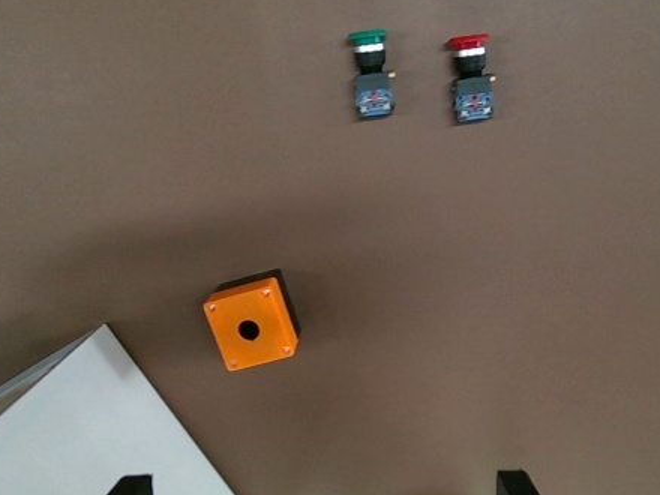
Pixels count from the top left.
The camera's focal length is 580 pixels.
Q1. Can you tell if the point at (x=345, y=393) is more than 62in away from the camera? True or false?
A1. false

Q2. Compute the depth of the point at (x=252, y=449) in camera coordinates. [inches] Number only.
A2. 27.6

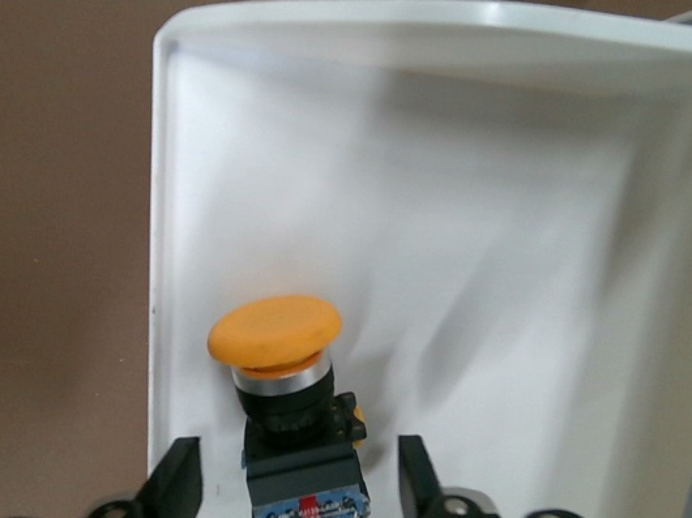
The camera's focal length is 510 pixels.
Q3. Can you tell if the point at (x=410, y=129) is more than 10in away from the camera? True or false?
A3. false

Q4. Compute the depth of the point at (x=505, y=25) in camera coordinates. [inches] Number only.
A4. 3.8

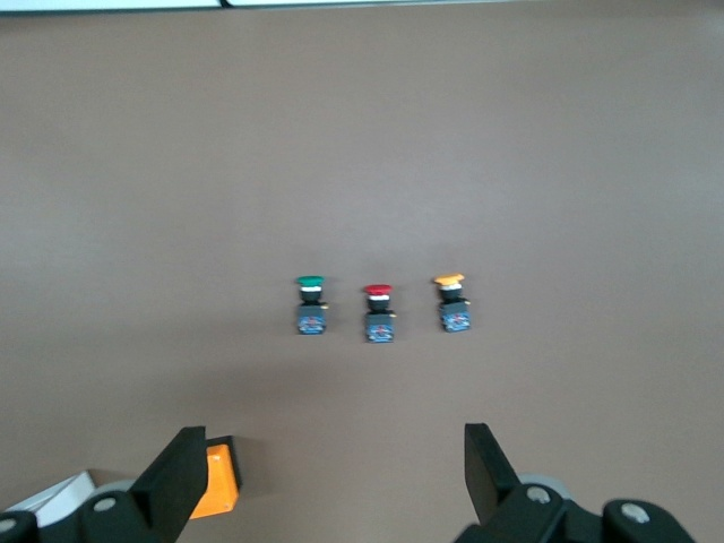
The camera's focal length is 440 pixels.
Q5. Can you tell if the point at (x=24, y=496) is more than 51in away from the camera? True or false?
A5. false

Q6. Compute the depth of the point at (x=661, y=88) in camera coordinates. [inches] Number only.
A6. 24.6

